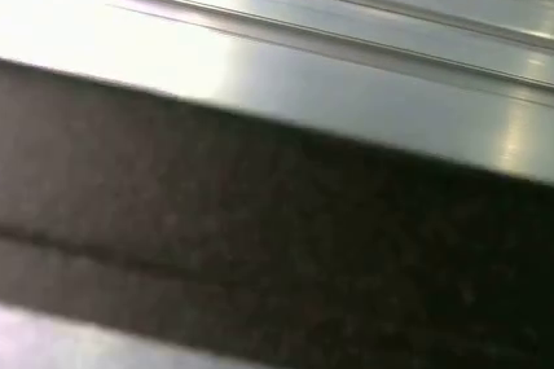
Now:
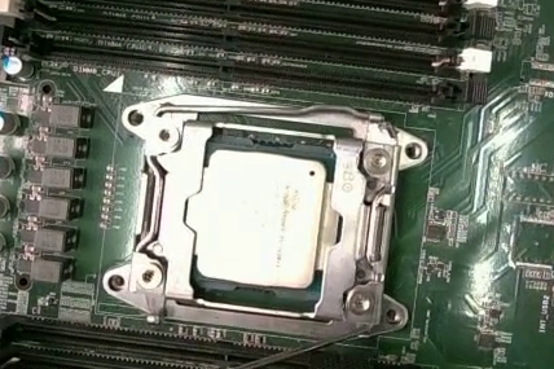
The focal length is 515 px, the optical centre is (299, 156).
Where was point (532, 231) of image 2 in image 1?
out of view
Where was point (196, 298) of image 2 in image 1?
out of view
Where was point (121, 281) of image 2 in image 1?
out of view
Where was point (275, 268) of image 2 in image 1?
out of view
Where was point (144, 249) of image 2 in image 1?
out of view
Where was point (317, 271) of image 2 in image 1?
out of view
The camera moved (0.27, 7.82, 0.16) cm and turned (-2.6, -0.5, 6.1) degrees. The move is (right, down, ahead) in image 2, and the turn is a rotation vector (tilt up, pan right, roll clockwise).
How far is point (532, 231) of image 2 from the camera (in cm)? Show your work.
In image 1: out of view, so can't triangulate
Depth ≈ 17.3 cm
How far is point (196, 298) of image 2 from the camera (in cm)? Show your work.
In image 1: out of view, so can't triangulate
Depth ≈ 16.8 cm
